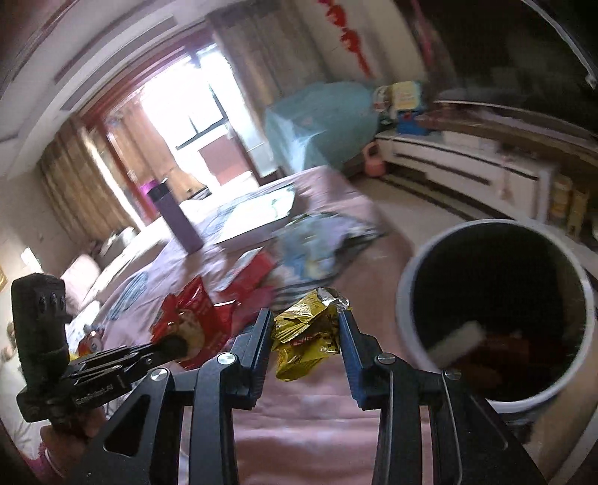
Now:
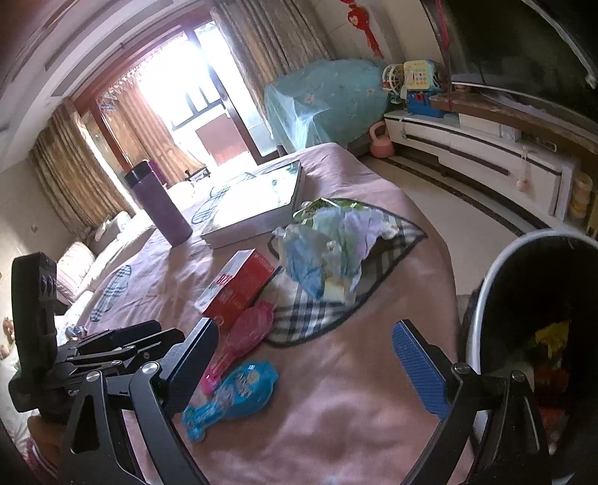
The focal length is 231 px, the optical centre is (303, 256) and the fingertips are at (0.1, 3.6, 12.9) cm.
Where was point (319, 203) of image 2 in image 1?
[307, 215]
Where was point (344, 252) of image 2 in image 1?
[321, 244]
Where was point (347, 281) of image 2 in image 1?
[323, 263]
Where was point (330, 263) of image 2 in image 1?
[311, 251]
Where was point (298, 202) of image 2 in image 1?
[292, 215]
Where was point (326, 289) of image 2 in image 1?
[310, 271]
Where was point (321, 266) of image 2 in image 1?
[306, 254]
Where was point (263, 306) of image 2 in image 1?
[267, 288]
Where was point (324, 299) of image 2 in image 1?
[309, 279]
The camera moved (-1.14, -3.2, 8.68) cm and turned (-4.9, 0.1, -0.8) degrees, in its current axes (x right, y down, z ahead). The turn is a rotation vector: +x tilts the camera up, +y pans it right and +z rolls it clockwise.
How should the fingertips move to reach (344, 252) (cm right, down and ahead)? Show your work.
Same point in image 1: (321, 244)
Lens distortion: small
With the camera's turn undone = (321, 244) rotated by (4.9, -0.1, 0.8) degrees = (321, 224)
Parallax in y = 224 − 252 = -28 px
Pixels from centre = 224 − 256 = -32 px
Depth = (focal length × move down − pixels from centre × move ahead) / parallax = (231 × (-3.2) − (-32) × 8.68) / (-28) = (-739.2 − (-277.76)) / (-28) = -461.44 / (-28) = 16.5 cm
Right of the camera = (x − centre x) × depth / focal length = (344 − 303) × 16.5 / 231 = 2.9 cm
Down from the camera = (y − centre y) × depth / focal length = (252 − 256) × 16.5 / 231 = -0.3 cm
Offset = (right, down, depth) − fingertips = (2.9, -0.3, 16.5) − (0.1, 3.6, 12.9) = (2.8, -3.9, 3.6) cm
Would the fingertips close on that exact spot? no
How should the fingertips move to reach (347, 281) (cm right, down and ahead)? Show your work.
Same point in image 1: (323, 263)
Lens distortion: small
With the camera's turn undone = (323, 263) rotated by (4.9, -0.1, 0.8) degrees = (323, 244)
Parallax in y = 244 − 281 = -37 px
Pixels from centre = 244 − 256 = -12 px
Depth = (focal length × move down − pixels from centre × move ahead) / parallax = (231 × (-3.2) − (-12) × 8.68) / (-37) = (-739.2 − (-104.16)) / (-37) = -635.04 / (-37) = 17.2 cm
Right of the camera = (x − centre x) × depth / focal length = (347 − 303) × 17.2 / 231 = 3.3 cm
Down from the camera = (y − centre y) × depth / focal length = (281 − 256) × 17.2 / 231 = 1.9 cm
Offset = (right, down, depth) − fingertips = (3.3, 1.9, 17.2) − (0.1, 3.6, 12.9) = (3.2, -1.7, 4.3) cm
Would the fingertips close on that exact spot? no
